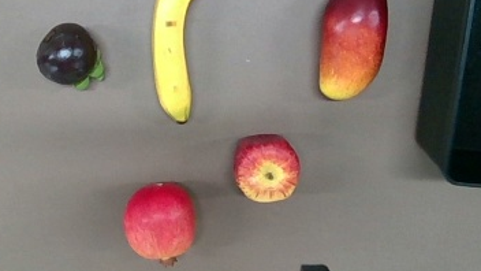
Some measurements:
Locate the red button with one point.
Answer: Not in the image
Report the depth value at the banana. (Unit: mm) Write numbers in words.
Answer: Five hundred thirty millimetres
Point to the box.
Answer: (x=442, y=73)
